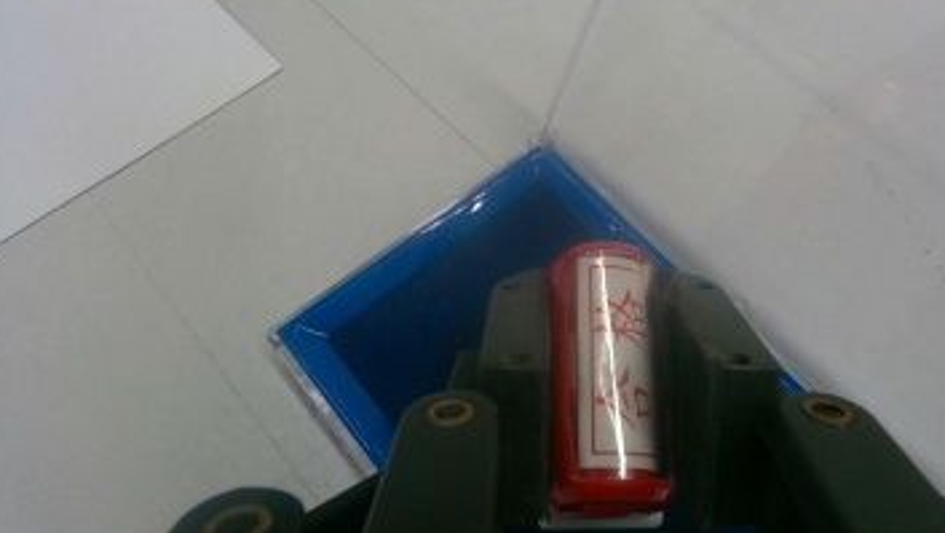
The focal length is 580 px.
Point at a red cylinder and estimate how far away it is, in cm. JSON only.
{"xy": [609, 462], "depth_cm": 8.7}
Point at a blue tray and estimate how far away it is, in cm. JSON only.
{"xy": [373, 344], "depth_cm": 13.3}
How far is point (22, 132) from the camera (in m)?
0.169
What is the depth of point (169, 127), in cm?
17.3
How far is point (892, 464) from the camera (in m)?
0.061
